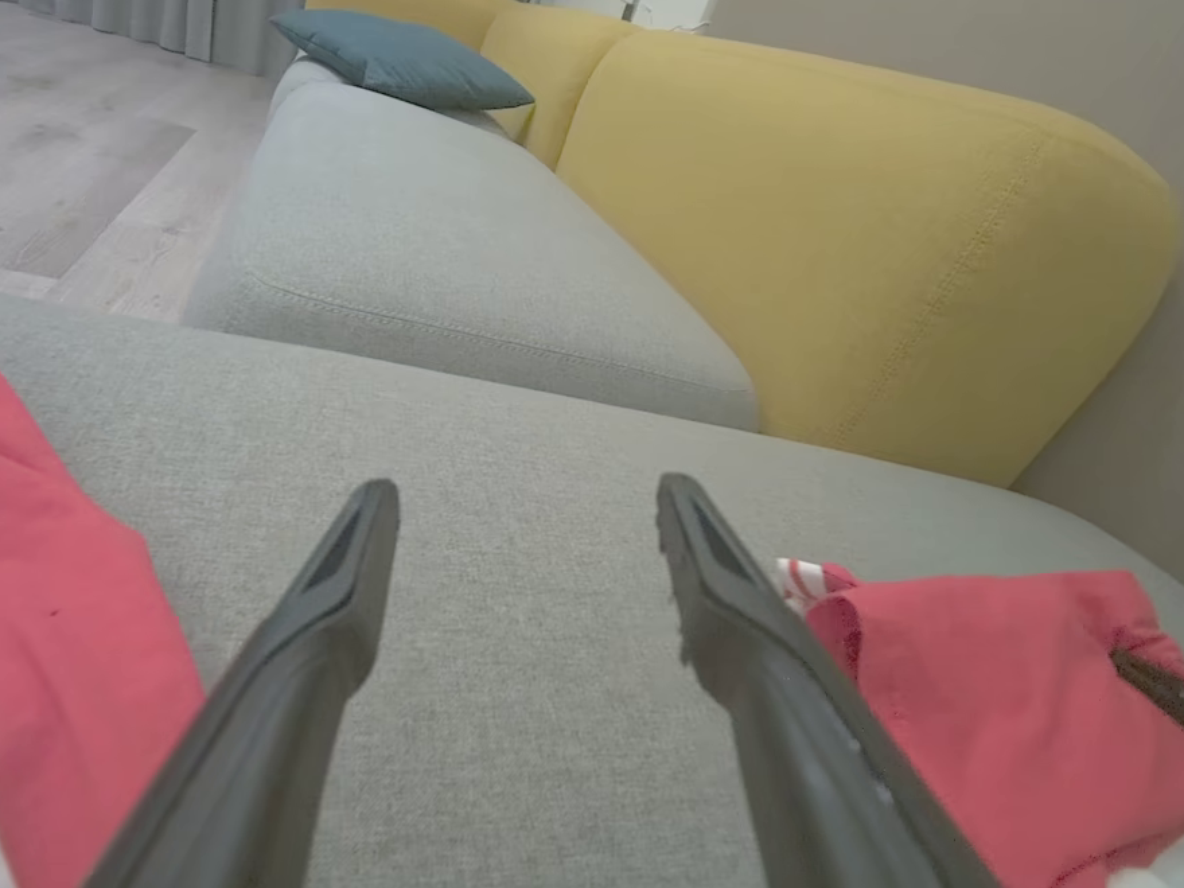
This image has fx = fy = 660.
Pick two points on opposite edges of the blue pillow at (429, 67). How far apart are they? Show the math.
True span ≈ 66.3 cm
Edge pixels: (272, 18), (533, 100)
Span in the image = √((533 - 272)² + (100 - 18)²) = 274 px
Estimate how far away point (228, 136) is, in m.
2.035
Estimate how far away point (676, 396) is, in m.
0.641
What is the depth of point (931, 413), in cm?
65.7
